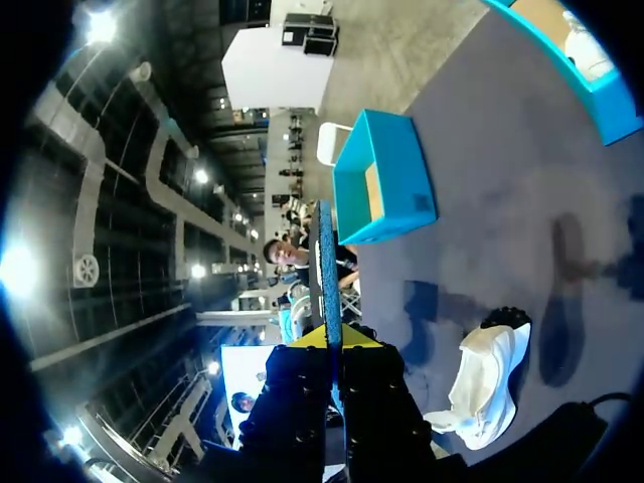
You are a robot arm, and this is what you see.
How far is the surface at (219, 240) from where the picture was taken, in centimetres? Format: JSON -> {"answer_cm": 683.1}
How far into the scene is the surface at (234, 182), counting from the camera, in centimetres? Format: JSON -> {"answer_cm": 720.5}
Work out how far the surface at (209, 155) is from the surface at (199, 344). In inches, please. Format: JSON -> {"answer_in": 263.4}
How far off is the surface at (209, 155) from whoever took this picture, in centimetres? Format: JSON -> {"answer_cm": 628.7}
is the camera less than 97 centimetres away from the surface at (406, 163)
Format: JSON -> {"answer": true}
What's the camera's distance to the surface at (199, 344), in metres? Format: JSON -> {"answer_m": 5.448}
